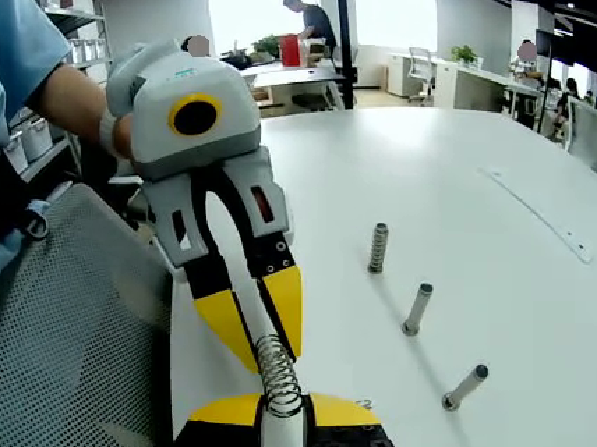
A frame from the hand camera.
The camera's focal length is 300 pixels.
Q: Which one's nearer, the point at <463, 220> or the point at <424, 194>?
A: point at <463, 220>
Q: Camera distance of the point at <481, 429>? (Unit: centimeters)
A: 16.3
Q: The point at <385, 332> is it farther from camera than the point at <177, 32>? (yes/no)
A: no
